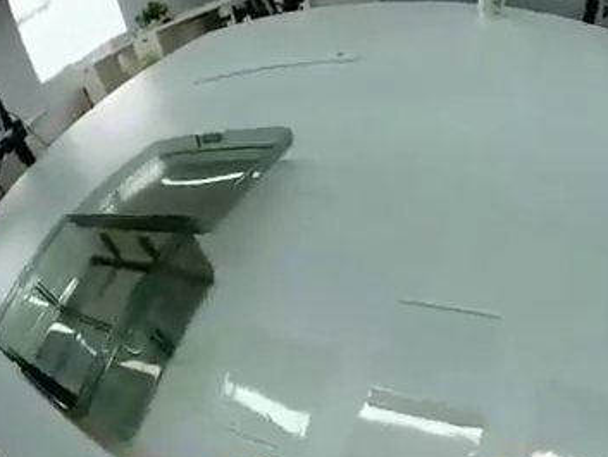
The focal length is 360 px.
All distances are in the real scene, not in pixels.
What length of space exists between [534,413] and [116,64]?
5129 millimetres

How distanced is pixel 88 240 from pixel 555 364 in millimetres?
330

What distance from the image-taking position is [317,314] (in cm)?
17.8

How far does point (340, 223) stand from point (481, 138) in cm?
14.3

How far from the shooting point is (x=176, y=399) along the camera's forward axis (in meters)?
0.16

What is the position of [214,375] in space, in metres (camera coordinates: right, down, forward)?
(-0.047, 0.071, 0.168)

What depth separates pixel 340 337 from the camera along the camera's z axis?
0.543 feet

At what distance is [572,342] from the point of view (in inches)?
5.03

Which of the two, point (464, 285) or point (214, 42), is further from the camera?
point (214, 42)

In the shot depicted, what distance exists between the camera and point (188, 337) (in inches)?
7.50

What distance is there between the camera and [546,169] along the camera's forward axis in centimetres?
21.9

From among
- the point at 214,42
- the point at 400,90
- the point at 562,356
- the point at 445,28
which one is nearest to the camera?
the point at 562,356

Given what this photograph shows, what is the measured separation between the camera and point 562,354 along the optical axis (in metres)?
0.13

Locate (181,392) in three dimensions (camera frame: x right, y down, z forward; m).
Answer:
(-0.066, 0.080, 0.166)

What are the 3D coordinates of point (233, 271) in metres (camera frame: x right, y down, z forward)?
(-0.043, 0.025, 0.218)

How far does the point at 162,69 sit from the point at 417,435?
99.5cm

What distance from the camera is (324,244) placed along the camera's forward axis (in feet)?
0.70

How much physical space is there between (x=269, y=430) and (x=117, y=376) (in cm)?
7.7

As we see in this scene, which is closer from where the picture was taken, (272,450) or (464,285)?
(272,450)

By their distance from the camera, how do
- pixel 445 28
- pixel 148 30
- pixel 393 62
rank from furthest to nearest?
pixel 148 30
pixel 445 28
pixel 393 62

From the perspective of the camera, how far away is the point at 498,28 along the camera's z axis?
1.807 ft

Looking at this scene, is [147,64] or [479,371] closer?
[479,371]

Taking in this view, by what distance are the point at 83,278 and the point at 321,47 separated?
50.0 centimetres
